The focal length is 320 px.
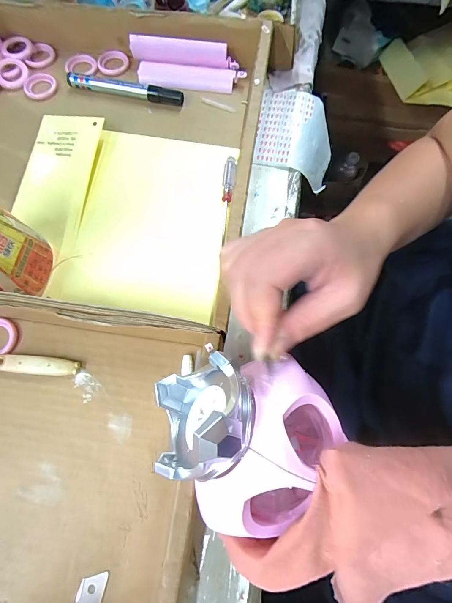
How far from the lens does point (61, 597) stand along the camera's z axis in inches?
9.20

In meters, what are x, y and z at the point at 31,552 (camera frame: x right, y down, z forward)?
(-0.149, 0.192, 0.243)

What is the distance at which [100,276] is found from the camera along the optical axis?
30.6cm

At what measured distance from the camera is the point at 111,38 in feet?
1.246

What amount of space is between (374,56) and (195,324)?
0.804 meters

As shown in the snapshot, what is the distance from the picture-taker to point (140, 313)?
0.810 feet

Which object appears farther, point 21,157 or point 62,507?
point 21,157

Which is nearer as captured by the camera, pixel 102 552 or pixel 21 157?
pixel 102 552

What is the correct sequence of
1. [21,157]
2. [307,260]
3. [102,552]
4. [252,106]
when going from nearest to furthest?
[307,260]
[102,552]
[252,106]
[21,157]

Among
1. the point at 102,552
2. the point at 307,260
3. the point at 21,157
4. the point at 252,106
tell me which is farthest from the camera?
the point at 21,157

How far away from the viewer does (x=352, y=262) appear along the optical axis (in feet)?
0.590

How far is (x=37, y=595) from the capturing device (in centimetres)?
23.5

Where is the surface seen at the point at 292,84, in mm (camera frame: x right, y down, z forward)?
(80, -260, 382)

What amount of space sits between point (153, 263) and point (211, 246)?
0.061m

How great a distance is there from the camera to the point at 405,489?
0.539 feet

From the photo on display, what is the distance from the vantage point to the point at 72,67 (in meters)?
0.379

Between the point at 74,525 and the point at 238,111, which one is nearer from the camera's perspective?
the point at 74,525

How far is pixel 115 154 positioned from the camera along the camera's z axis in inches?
13.22

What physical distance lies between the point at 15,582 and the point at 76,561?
46mm

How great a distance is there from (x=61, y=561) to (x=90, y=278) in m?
0.229

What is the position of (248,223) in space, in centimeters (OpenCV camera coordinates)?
(2.3, -8.2, 33.3)

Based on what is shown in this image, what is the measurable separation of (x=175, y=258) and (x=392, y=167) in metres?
0.221

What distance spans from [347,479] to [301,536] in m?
0.036
